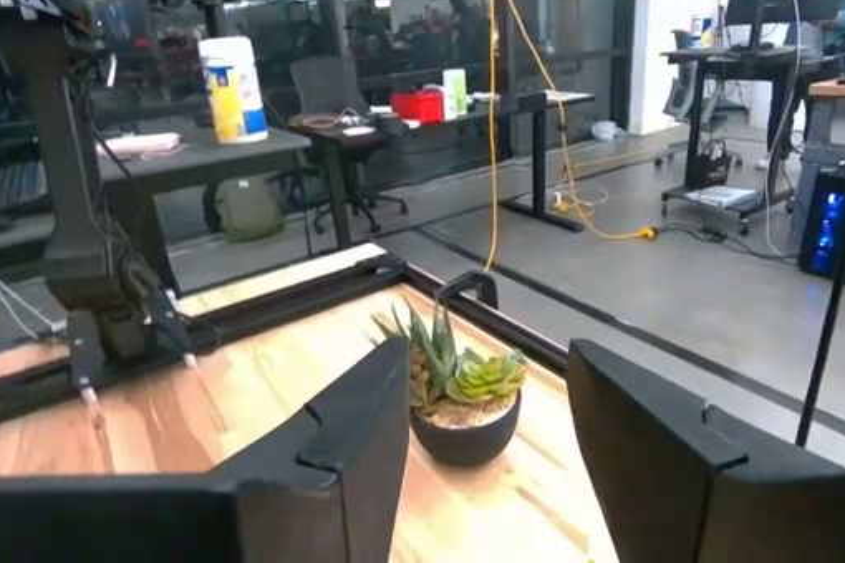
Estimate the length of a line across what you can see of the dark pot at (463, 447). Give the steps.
Physical size ≈ 8.1 cm
Opposite edges: (419, 441), (516, 426)
Size in pixels = √((516 - 419)² + (441 - 426)²) = 98 px
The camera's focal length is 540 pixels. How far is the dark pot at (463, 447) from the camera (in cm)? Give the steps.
Depth = focal length × physical size / size in pixels = 540 × 8.1 / 98 = 44.6 cm
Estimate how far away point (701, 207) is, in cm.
342.1
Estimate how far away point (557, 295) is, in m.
2.555
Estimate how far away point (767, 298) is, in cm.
238.2
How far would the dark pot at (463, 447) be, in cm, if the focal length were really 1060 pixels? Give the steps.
Depth = focal length × physical size / size in pixels = 1060 × 8.1 / 98 = 87.6 cm
